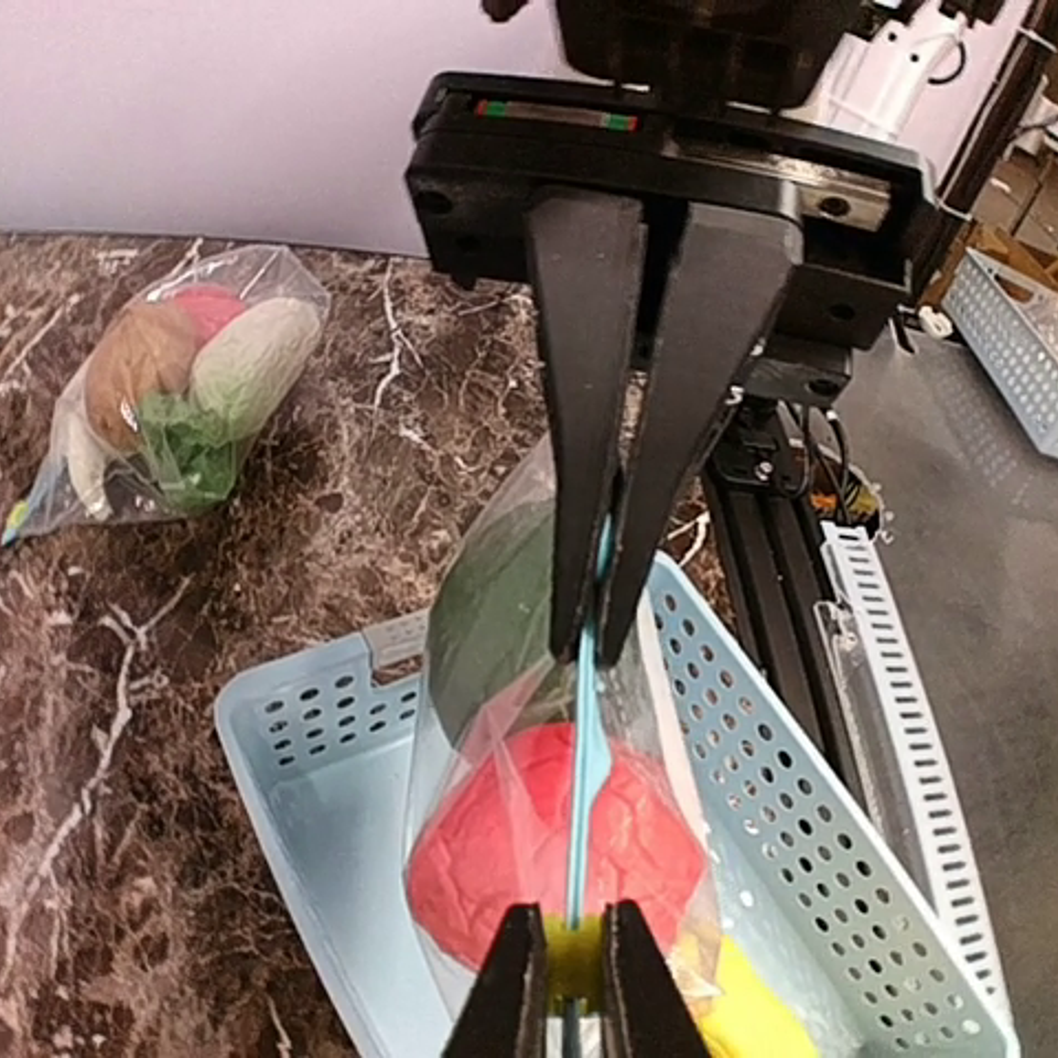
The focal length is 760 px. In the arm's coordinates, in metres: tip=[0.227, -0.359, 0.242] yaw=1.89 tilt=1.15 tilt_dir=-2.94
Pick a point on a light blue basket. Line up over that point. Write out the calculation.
Light blue basket: pixel (827, 915)
Spot straight below the gripper: (574, 932)
Error right in the image ≈ 0.170 m
Error up in the image ≈ 0.045 m
Image right, in the arm's axes = (cos(yaw), sin(yaw)) = (cos(1.89), sin(1.89)) = (-0.314, 0.949)
Image up, in the arm's axes = (-sin(yaw), cos(yaw)) = (-0.949, -0.314)
Move = error right · image right + error up · image up = 0.170 · (-0.314, 0.949) + 0.045 · (-0.949, -0.314) = (-0.096, 0.147) m
Goal = tip + move = (0.227, -0.359) + (-0.096, 0.147) = (0.131, -0.212) m
Distance to move = √((-0.096)² + 0.147²) = 0.176 m
Lined up to begin with (within 0.02 m)? 0.176 ≥ 0.02, so no
